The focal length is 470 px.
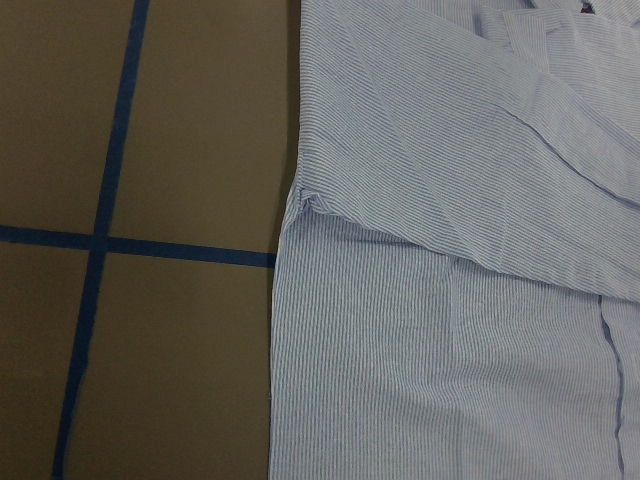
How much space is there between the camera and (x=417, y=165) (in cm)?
35.7

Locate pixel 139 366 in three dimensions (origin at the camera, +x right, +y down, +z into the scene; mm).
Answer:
(-110, 75, 282)

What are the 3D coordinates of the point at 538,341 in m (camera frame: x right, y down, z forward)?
(0.163, 0.074, 0.347)

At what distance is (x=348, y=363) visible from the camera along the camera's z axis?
31.4 centimetres

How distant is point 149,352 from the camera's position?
0.285 meters

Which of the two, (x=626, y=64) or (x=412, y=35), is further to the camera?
(x=626, y=64)

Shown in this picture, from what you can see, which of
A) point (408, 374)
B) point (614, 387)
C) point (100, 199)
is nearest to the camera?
point (100, 199)

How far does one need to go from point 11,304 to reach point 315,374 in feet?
0.619

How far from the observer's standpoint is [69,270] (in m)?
0.285

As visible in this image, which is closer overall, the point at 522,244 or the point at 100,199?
the point at 100,199

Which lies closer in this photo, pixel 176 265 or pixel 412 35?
pixel 176 265

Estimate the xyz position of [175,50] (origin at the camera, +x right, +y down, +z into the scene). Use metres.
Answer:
(-0.103, -0.137, 0.332)

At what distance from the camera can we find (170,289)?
0.973 feet

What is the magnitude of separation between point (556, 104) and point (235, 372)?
1.143 feet

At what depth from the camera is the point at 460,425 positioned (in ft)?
1.033

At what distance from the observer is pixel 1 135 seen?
29.2cm

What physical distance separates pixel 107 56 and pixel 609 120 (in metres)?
0.418

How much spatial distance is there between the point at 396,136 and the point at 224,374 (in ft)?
0.700

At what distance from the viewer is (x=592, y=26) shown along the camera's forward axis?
0.435m

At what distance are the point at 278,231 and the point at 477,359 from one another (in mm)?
169

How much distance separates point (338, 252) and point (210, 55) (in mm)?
170

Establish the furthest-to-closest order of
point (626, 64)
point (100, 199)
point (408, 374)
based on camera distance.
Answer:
1. point (626, 64)
2. point (408, 374)
3. point (100, 199)

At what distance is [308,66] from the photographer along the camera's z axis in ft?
1.156
